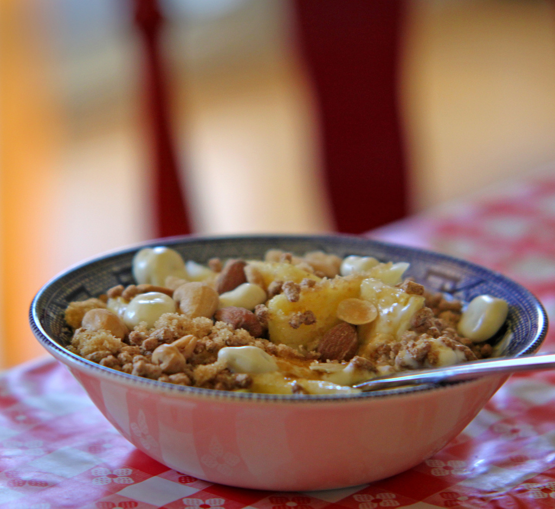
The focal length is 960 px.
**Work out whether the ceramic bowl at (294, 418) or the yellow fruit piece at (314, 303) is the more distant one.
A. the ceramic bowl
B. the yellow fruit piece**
B. the yellow fruit piece

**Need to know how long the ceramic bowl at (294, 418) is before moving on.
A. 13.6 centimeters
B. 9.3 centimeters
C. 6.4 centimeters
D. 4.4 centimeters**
A. 13.6 centimeters

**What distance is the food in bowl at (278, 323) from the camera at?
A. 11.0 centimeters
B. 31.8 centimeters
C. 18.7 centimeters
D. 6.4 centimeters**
B. 31.8 centimeters

